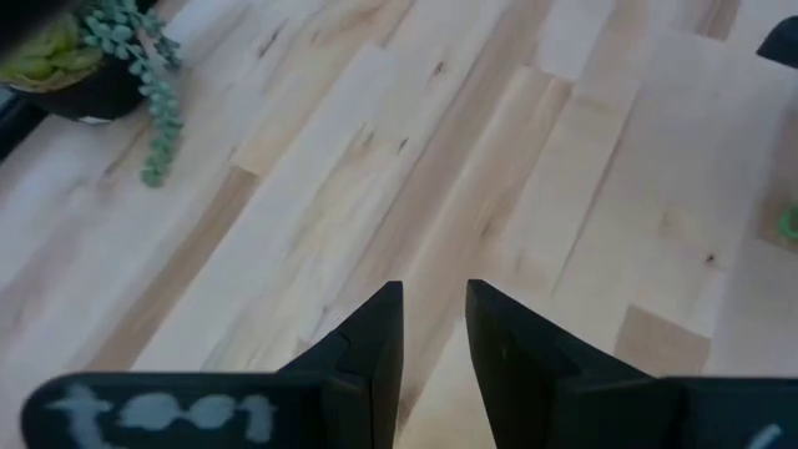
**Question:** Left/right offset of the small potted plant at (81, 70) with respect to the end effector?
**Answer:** 24.3 centimetres left

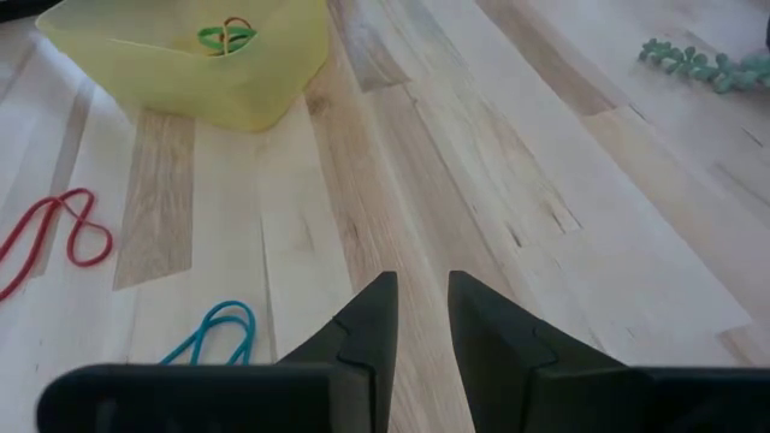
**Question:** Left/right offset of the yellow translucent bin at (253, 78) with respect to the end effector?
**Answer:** 10.6 centimetres left

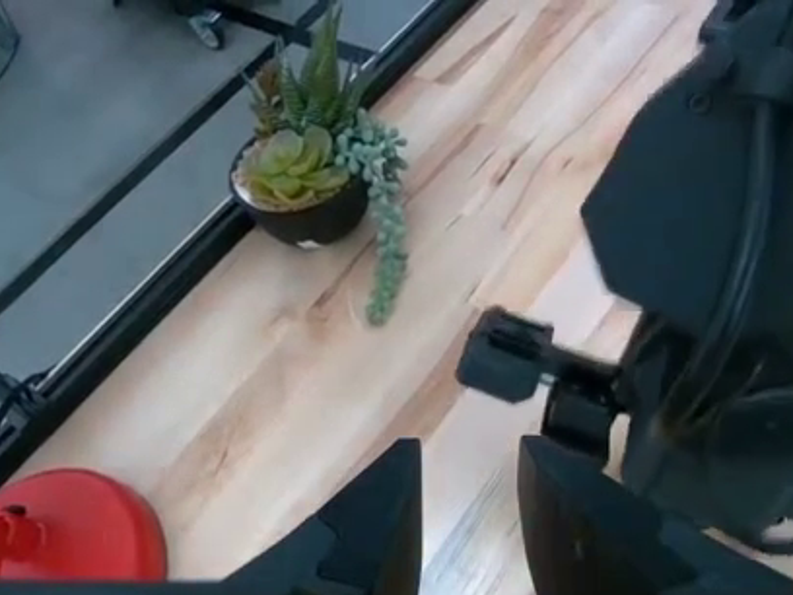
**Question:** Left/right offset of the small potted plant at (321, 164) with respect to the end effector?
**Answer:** 7.5 centimetres left

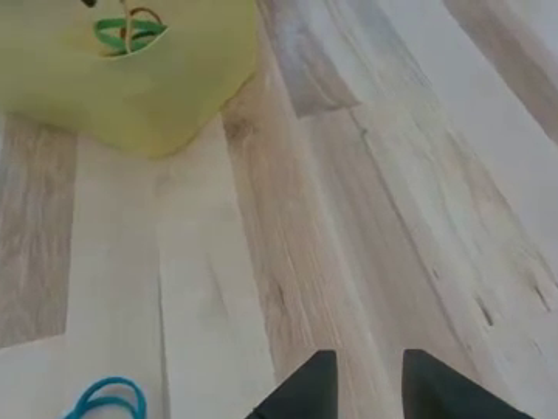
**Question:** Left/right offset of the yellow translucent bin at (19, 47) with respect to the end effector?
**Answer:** 17.6 centimetres left

